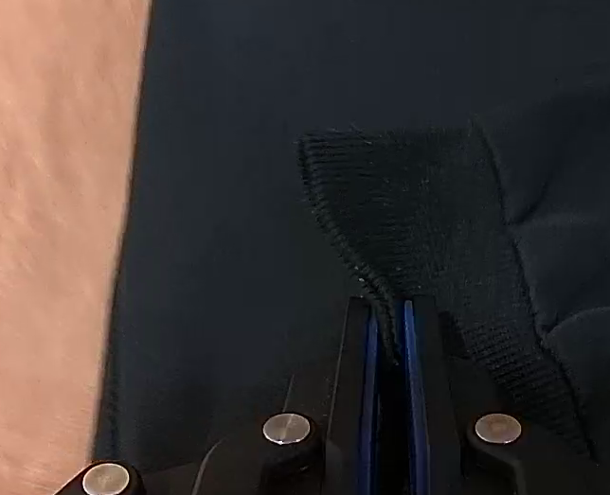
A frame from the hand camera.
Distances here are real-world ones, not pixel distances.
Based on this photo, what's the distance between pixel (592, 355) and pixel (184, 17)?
I get 158 millimetres.
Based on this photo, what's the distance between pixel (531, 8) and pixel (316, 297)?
I get 107 millimetres.
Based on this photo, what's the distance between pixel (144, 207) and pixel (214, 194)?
I get 22 millimetres.
